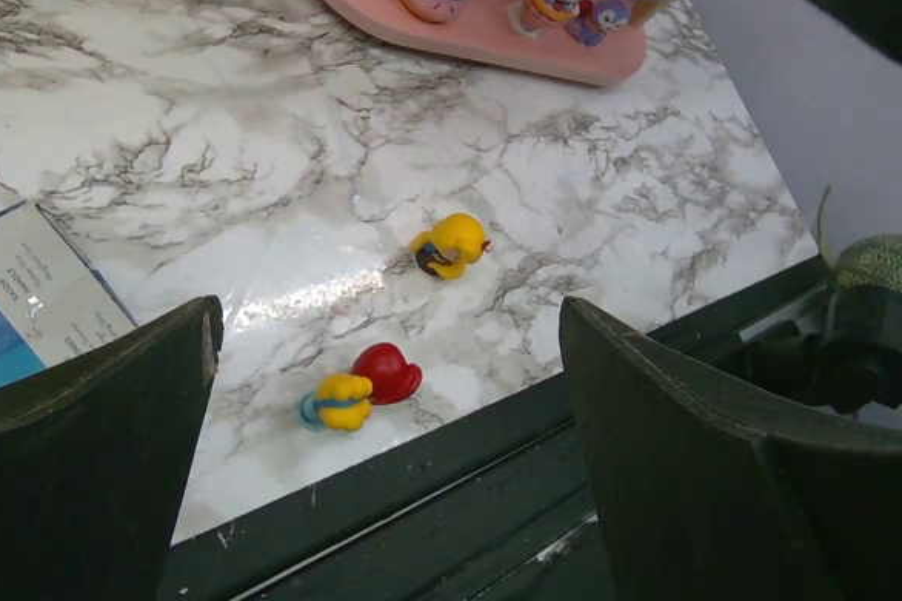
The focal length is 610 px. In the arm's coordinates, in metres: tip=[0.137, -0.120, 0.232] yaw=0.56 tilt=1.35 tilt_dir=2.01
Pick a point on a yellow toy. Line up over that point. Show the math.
Yellow toy: at (456, 242)
Going straight down, the gripper lands at: (204, 427)
Offset right in the picture: about 0.133 m
Offset up in the picture: about 0.118 m
Picture right, in the arm's axes = (cos(yaw), sin(yaw)) = (cos(0.56), sin(0.56)) = (0.847, 0.531)
Picture up, in the arm's axes = (-sin(yaw), cos(yaw)) = (-0.531, 0.847)
Move = offset right * picture right + offset up * picture up = 0.133 * (0.847, 0.531) + 0.118 * (-0.531, 0.847) = (0.050, 0.171) m
New position = tip + move = (0.137, -0.120) + (0.050, 0.171) = (0.187, 0.051) m
Distance to move = sqrt(0.050^2 + 0.171^2) = 0.178 m
Lined up before moving (within 0.02 m)? 0.178 >= 0.02, so no
